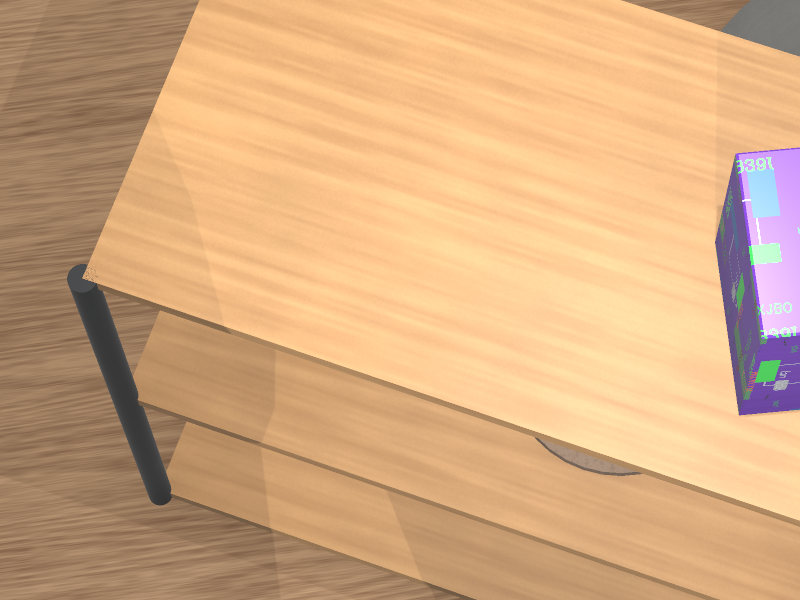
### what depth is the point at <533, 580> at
Approximately 125 centimetres

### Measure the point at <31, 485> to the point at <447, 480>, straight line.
Approximately 24 centimetres

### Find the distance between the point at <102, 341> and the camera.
Approximately 106 centimetres

